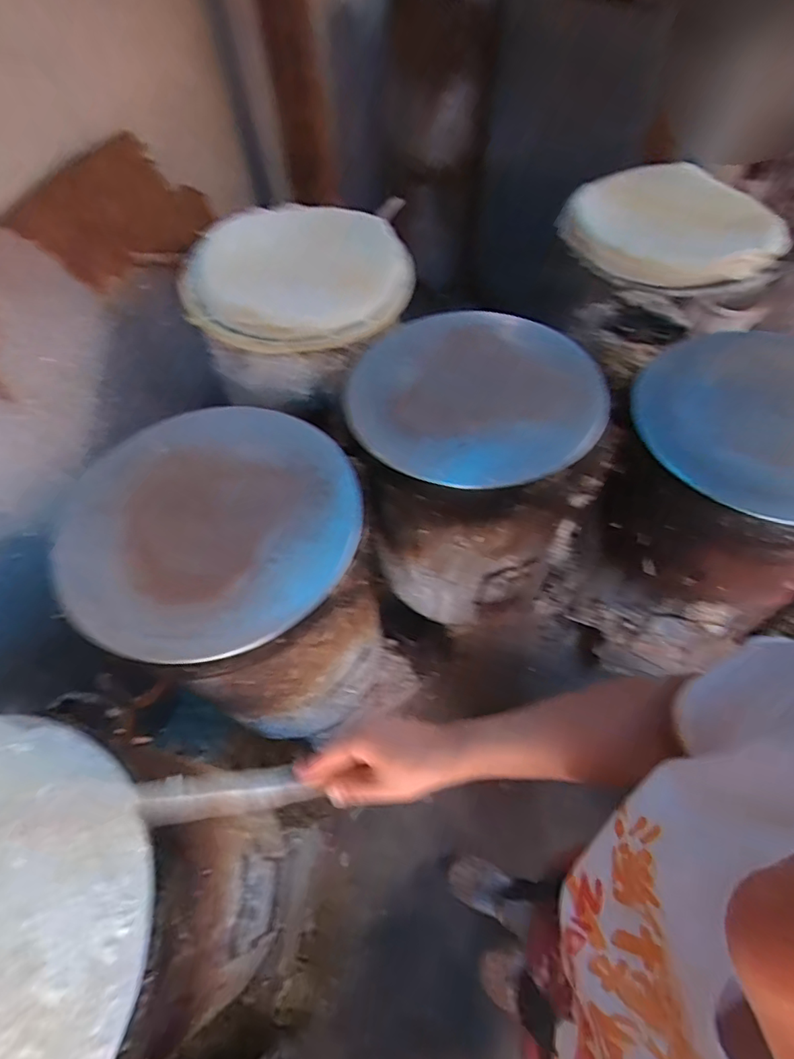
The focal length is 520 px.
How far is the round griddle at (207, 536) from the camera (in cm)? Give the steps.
Edge pixels: (52, 536), (362, 536)
Real span ≈ 39.5 cm
Apparent span = 362 - 52 = 310 px
Distance = focal length × real span / apparent span = 520 × 39.5 / 310 = 66.3 cm
